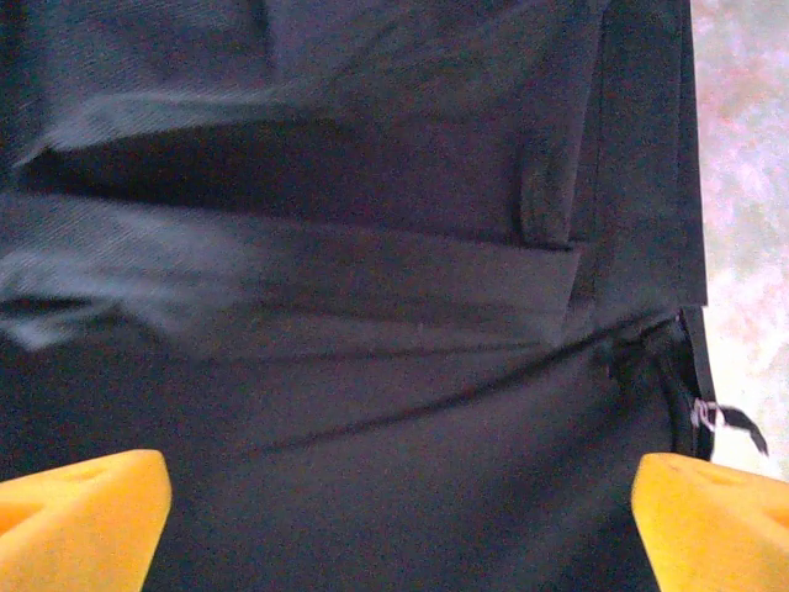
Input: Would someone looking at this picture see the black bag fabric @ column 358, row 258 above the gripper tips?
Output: Yes.
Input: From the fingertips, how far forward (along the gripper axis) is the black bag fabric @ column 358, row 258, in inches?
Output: 3.2 inches along the approach axis.
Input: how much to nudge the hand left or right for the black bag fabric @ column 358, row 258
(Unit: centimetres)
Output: Should be 1.5 centimetres to the left.
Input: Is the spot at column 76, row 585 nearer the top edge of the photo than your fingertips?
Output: No.
